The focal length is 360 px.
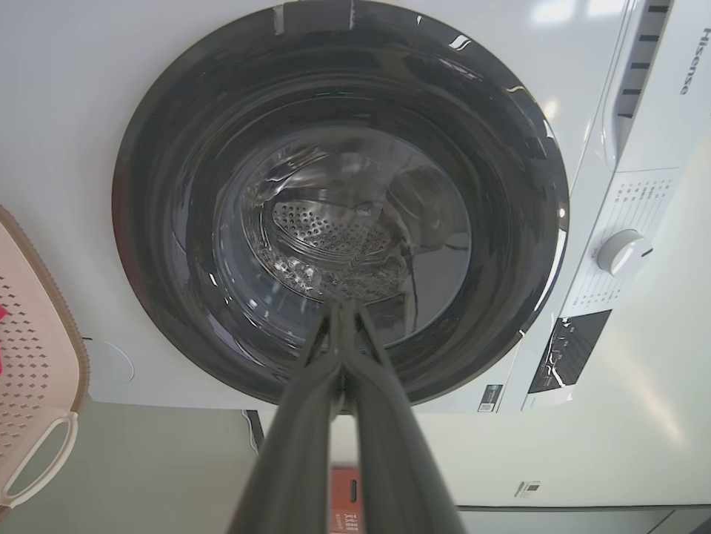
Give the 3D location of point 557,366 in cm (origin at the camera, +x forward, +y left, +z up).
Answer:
(52.9, -29.3, -14.4)

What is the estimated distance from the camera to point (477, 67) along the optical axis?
28.8cm

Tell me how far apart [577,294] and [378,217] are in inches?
10.48

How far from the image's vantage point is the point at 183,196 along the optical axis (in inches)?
14.18

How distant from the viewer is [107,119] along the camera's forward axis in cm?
32.7

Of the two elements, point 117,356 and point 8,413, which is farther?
point 117,356

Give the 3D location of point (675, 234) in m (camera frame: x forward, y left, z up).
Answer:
(0.456, -0.409, 0.041)

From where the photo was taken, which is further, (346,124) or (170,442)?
(170,442)

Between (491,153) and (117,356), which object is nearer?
(491,153)

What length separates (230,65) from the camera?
291mm

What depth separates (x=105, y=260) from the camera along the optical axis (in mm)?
413

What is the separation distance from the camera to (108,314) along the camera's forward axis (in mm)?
457

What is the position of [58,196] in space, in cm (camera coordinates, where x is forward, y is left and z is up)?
(37.1, 32.2, 7.6)

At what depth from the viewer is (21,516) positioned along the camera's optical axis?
0.42 metres

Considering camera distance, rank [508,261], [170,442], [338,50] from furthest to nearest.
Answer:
[170,442], [508,261], [338,50]

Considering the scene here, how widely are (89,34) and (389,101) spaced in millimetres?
268

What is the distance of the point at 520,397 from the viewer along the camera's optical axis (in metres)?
0.56

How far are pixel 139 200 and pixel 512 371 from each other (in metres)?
0.53

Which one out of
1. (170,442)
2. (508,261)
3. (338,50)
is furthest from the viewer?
(170,442)

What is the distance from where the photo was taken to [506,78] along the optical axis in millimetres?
293

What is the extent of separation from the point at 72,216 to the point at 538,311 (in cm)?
53.7

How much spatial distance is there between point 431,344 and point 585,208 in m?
0.23

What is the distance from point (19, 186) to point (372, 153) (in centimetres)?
38.3
